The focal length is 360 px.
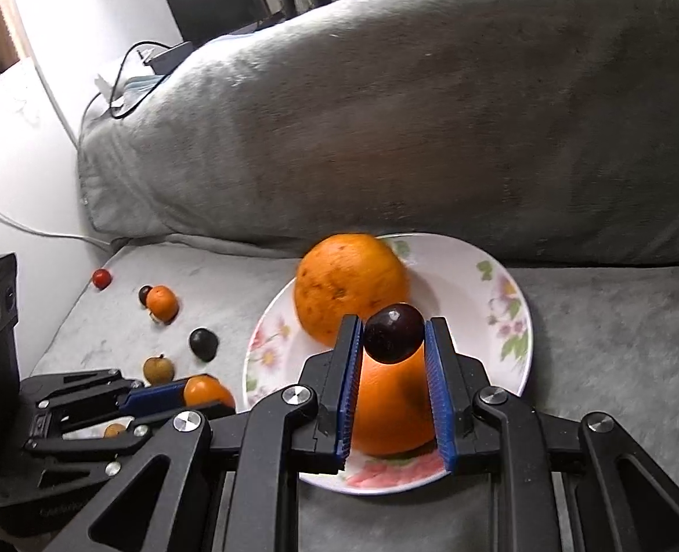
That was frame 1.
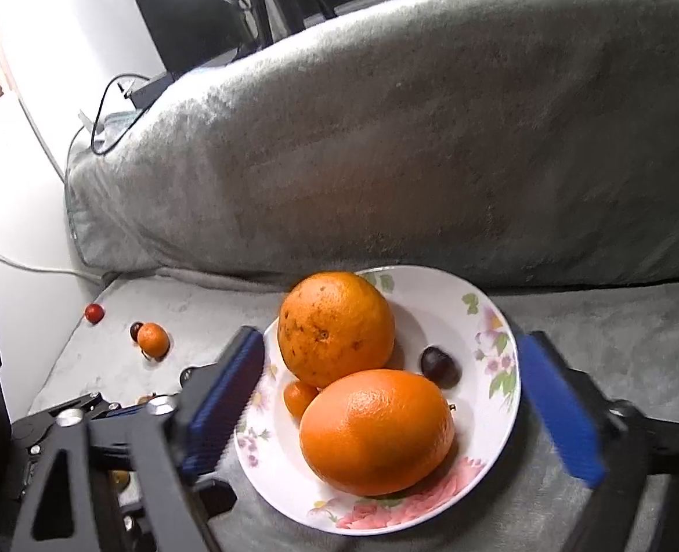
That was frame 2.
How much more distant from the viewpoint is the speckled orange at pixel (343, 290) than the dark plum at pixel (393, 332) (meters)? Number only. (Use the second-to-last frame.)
0.082
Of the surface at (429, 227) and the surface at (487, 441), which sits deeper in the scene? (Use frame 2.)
surface at (429, 227)
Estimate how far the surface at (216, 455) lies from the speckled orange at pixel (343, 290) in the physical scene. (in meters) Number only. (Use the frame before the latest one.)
0.138
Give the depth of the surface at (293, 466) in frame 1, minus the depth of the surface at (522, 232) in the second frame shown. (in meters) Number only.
-0.128
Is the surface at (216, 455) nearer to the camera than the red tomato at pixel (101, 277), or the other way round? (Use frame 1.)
surface at (216, 455)
